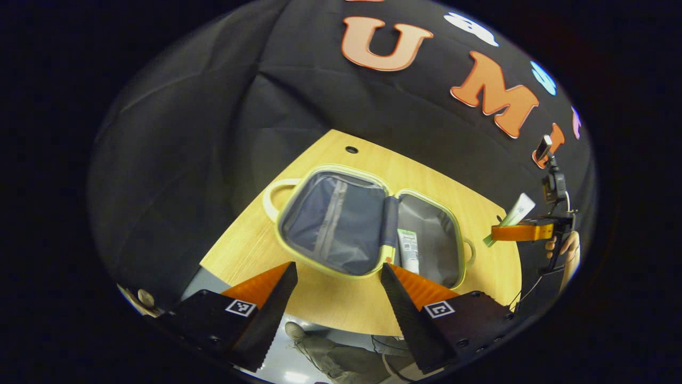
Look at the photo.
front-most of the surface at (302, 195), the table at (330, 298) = the table at (330, 298)
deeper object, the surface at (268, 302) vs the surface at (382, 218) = the surface at (382, 218)
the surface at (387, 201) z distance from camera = 17 inches
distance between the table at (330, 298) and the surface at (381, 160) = 25 inches
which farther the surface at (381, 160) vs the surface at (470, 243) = the surface at (381, 160)
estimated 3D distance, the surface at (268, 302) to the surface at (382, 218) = 14 inches
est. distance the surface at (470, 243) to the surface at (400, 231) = 12 inches
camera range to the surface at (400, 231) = 17 inches
